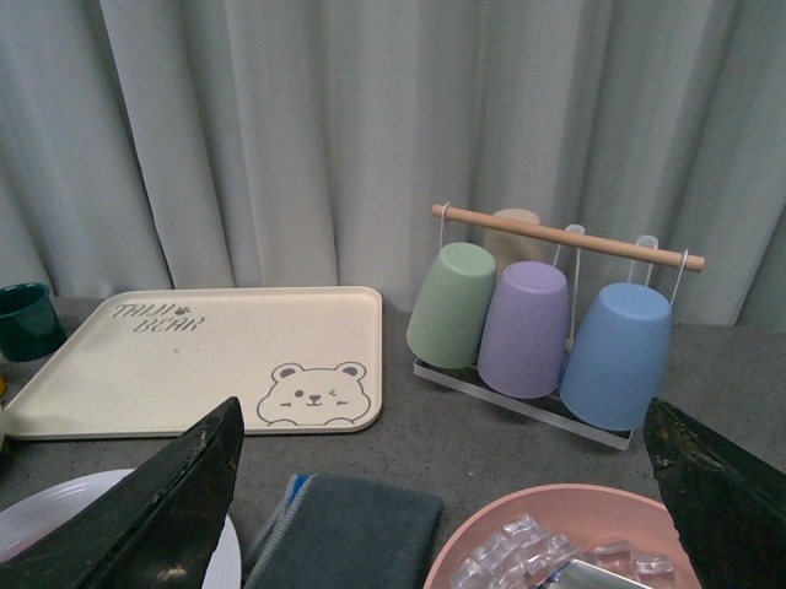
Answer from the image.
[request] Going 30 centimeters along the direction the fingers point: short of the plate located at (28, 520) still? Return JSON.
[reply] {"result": false}
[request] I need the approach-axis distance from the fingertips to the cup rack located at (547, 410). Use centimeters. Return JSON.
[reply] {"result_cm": 28.4}
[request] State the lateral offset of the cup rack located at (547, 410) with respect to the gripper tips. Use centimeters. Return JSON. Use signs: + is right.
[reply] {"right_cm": 14.1}
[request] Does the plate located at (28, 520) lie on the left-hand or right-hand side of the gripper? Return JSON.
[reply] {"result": "left"}
